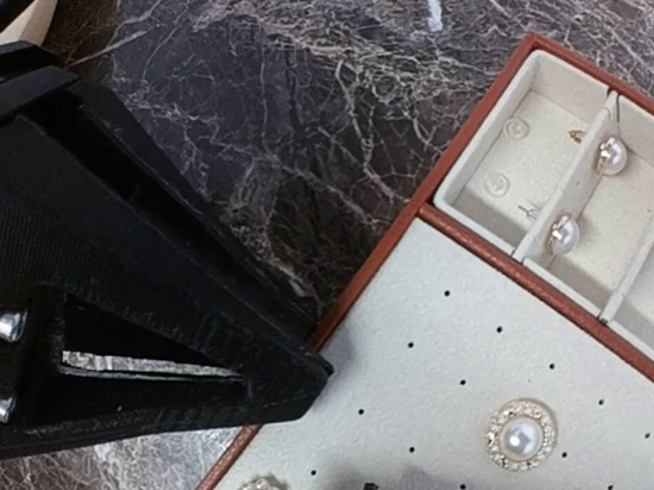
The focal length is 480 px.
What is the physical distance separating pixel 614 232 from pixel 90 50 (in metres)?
0.220

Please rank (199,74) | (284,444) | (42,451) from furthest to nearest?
(199,74), (284,444), (42,451)

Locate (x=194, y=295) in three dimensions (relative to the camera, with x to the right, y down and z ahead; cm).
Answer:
(-2.1, 0.8, 7.6)

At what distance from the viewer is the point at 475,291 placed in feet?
0.335

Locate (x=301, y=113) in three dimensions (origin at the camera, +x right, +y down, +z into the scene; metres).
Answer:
(-0.008, -0.043, 0.152)

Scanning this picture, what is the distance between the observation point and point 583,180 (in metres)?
0.107

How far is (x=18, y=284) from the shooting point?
60 mm

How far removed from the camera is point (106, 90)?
9.7 cm

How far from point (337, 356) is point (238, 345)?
31mm

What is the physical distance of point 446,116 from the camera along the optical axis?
0.139 meters

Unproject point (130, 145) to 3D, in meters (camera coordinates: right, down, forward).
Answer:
(-0.039, -0.020, 0.090)

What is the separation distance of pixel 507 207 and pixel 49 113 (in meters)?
0.111

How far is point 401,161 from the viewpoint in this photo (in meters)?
0.139

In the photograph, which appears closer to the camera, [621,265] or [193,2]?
[621,265]

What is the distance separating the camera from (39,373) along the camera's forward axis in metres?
0.083

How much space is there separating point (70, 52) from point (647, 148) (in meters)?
0.237

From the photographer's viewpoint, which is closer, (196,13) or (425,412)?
(425,412)

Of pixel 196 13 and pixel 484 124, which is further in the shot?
pixel 196 13

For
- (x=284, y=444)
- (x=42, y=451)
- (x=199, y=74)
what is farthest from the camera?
(x=199, y=74)

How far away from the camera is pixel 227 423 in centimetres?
9.6

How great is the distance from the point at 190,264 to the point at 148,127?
10.9 centimetres

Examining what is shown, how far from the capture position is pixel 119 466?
13.9cm

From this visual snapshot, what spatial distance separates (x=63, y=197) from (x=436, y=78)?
11.7cm
